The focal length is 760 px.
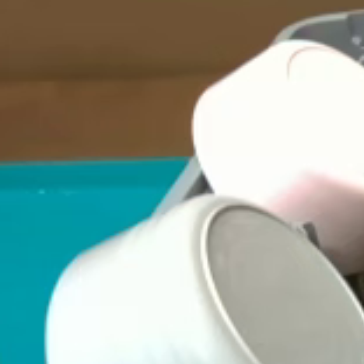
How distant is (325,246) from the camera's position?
32.8cm

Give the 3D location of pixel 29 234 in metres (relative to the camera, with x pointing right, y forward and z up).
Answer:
(-0.097, 0.546, -0.033)

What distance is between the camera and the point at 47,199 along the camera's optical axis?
0.58 m

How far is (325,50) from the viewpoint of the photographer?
1.225 ft

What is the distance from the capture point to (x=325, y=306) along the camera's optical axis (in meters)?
0.26

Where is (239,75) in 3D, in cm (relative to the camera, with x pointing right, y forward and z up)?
(2.8, 36.7, 5.1)

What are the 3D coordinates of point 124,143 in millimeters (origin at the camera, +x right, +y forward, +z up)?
(-43, 643, 32)

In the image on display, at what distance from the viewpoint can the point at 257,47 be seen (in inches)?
27.10

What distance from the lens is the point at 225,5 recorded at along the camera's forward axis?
2.233ft

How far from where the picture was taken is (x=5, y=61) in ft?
2.83

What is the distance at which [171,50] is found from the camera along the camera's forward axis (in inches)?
29.11

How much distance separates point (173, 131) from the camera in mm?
634
